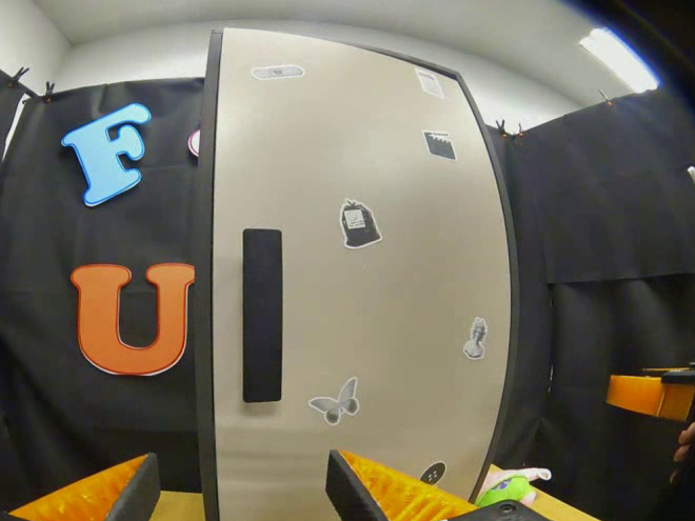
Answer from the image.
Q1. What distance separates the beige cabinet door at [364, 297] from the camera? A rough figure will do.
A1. 319 millimetres

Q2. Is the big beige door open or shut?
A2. The door appears to be shut.

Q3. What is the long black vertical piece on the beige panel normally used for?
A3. Pulling the door open

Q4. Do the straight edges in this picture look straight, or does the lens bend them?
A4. The wide-angle lens visibly bends them, especially toward the right side.

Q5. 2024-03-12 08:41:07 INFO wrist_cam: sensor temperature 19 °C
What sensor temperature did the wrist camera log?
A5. 19 °C

